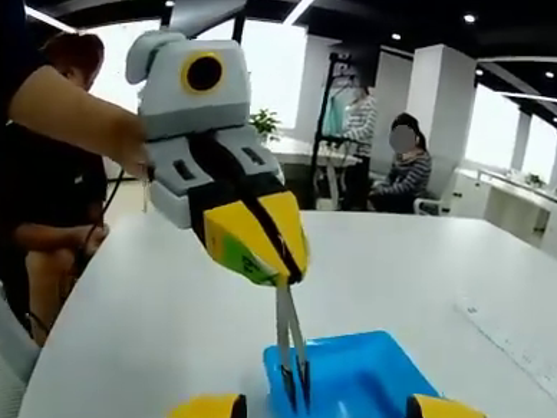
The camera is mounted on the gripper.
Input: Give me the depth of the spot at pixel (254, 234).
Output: 13.5 centimetres
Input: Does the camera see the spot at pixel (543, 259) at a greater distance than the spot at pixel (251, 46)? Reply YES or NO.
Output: NO
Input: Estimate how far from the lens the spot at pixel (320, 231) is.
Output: 65.4 centimetres
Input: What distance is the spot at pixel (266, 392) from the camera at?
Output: 23.9 centimetres
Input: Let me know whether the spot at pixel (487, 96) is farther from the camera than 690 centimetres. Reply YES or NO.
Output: NO
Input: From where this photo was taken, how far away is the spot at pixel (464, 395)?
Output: 22.1 centimetres
